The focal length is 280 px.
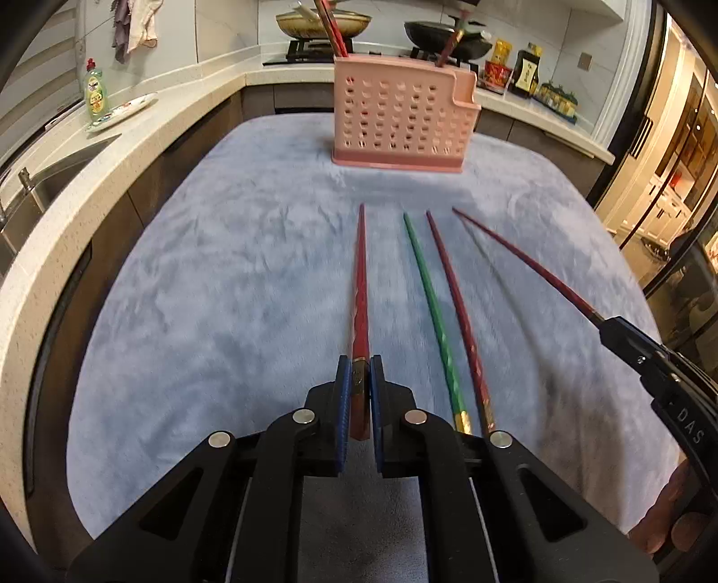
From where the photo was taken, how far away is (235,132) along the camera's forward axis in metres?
0.402

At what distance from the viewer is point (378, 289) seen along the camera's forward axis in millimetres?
221

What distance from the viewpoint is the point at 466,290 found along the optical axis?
22.7cm

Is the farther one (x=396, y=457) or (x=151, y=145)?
(x=151, y=145)

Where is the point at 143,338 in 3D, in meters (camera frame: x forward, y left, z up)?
(0.174, 0.178, -0.039)

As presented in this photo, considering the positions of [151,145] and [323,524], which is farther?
[151,145]

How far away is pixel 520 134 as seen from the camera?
2.195 ft

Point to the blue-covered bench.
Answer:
(202, 287)

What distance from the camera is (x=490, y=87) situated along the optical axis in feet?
2.149

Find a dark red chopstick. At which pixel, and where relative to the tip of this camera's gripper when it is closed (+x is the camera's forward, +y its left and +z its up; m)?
[458,305], offset (0.084, -0.080, 0.023)

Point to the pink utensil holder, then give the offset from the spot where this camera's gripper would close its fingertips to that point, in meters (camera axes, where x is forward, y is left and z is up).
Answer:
[402, 119], offset (0.150, -0.051, 0.239)

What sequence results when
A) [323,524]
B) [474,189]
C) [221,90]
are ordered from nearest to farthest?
[323,524] → [474,189] → [221,90]

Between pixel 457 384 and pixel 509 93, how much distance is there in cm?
117.2

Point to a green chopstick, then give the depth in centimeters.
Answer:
(433, 310), 21.1 centimeters

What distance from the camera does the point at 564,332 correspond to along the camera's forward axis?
0.207 m

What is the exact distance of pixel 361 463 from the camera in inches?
5.72

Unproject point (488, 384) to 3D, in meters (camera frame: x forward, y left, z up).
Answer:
(0.179, -0.094, -0.068)

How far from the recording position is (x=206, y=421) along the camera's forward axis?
0.148m

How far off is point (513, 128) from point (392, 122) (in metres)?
0.653

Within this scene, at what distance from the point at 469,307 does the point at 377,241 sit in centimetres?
10.2

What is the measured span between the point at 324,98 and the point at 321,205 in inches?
21.55
